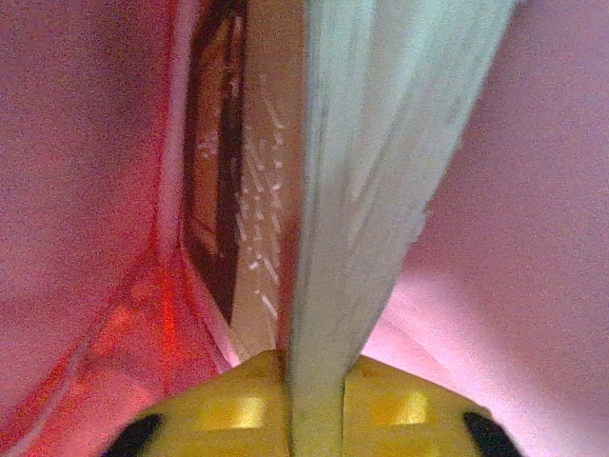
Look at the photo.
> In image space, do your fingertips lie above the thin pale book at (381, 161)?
No.
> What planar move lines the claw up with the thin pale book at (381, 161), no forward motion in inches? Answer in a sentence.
It needs 0.6in to the right and 2.0in up.
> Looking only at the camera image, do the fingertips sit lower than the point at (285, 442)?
No.
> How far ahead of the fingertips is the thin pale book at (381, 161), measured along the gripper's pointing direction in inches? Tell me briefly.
Around 0.3in forward.
